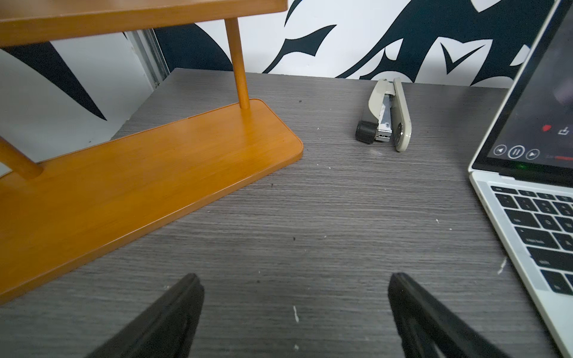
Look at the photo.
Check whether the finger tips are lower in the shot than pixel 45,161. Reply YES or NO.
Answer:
YES.
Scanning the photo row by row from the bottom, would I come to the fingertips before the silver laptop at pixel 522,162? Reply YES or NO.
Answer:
YES.
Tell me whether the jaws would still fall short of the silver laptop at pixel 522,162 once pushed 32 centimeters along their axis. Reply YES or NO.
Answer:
NO
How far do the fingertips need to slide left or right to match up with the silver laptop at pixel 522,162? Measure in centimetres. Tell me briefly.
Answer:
About 25.3 centimeters right.
